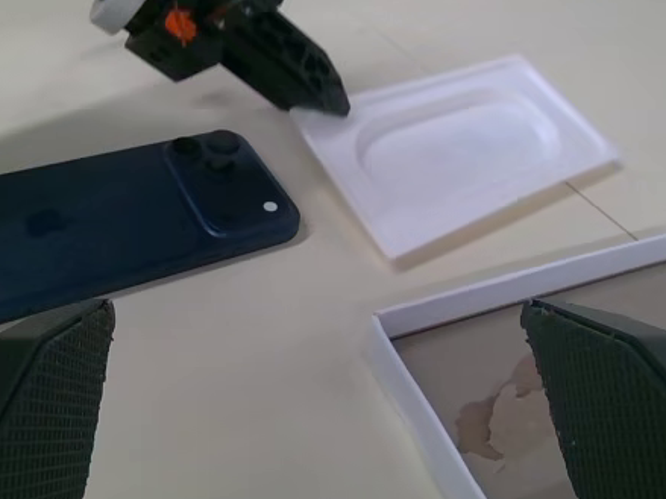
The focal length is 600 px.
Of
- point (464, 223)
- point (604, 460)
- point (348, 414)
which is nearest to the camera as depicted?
point (604, 460)

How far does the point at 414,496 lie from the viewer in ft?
0.588

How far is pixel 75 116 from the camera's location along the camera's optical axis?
28.8 cm

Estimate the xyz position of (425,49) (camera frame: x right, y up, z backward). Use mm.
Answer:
(56, 124, -385)

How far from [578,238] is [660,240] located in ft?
0.110

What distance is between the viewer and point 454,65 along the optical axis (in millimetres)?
375

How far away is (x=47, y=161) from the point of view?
26.5 centimetres

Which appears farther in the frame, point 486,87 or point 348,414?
point 486,87

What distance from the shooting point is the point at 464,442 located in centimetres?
19.9

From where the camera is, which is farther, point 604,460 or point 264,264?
point 264,264

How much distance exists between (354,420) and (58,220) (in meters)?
0.143

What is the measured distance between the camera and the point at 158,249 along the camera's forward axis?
23.4 centimetres

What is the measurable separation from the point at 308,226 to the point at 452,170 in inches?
3.26

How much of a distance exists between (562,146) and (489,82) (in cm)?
6.3

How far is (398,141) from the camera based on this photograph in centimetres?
30.7

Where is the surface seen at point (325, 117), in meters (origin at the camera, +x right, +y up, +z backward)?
(-0.005, 0.067, -0.309)

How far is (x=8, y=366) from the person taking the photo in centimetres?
6.6

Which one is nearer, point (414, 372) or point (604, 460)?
point (604, 460)

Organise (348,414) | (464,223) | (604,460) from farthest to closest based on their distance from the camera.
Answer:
(464,223) → (348,414) → (604,460)

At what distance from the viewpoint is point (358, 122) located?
313mm

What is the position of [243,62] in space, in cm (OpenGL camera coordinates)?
(-4.1, 8.4, -27.1)
